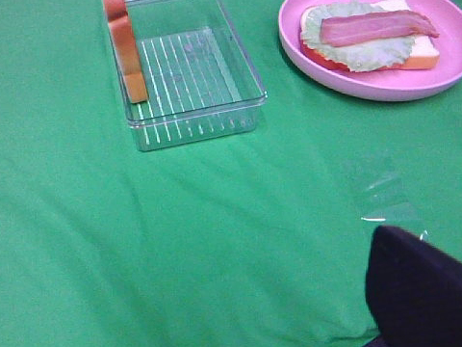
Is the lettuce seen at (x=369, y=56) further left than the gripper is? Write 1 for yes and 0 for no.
0
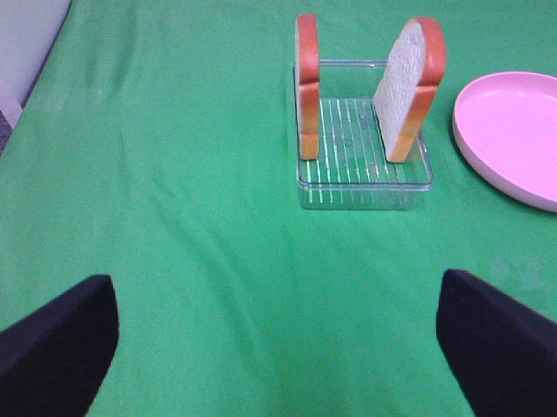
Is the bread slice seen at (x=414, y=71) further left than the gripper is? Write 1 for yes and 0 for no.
0
